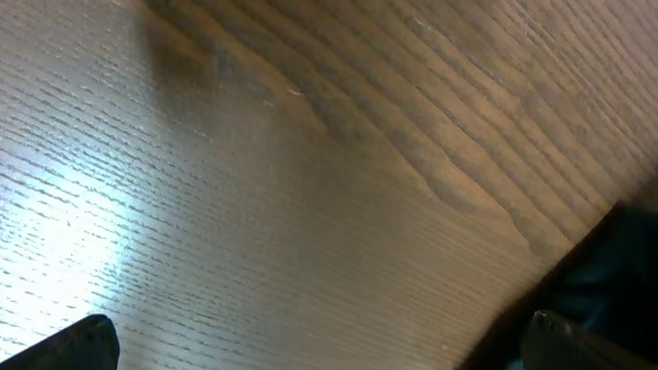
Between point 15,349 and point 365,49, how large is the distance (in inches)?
8.48

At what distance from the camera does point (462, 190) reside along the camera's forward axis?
0.807ft

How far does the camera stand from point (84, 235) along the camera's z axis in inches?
7.37

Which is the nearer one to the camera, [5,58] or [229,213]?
[5,58]

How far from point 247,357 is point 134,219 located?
100 millimetres

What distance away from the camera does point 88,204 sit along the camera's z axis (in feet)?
0.603

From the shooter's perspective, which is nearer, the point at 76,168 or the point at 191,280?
the point at 76,168

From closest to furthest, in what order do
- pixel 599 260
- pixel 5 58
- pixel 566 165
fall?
pixel 5 58
pixel 566 165
pixel 599 260

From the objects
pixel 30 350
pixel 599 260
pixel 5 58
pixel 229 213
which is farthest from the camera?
pixel 599 260

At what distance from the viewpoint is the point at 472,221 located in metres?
0.255

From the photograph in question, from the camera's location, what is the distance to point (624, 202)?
0.293 meters

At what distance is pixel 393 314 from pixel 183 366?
0.401 feet

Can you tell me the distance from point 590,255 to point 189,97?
0.278 m

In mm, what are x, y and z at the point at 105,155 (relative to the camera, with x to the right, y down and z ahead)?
(-96, -13, 180)

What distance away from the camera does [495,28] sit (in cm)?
22.1

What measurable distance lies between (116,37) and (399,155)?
14.2 cm

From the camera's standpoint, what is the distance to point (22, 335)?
0.192 metres

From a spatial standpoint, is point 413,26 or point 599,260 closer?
point 413,26

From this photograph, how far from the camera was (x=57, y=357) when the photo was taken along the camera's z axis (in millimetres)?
73

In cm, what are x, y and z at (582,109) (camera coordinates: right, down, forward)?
(15.1, -4.5, 25.5)

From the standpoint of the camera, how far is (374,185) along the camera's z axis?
227mm

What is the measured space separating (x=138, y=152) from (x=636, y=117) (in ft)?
0.960

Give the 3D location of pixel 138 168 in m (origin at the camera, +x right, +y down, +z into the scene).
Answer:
(-0.084, -0.007, 0.186)
